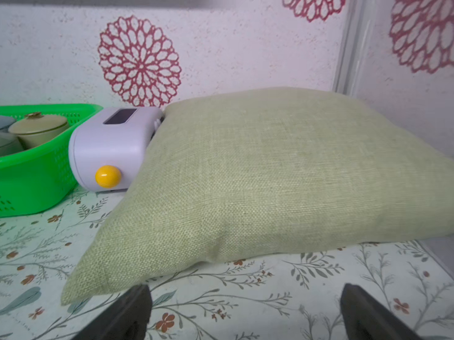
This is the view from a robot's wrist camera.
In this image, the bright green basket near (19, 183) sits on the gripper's left.
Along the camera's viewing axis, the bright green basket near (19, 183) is 10.6 inches out.
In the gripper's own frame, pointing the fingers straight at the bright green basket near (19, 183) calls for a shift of 11.8 inches left and 1.4 inches down.
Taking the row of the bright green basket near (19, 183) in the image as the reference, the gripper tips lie below it.
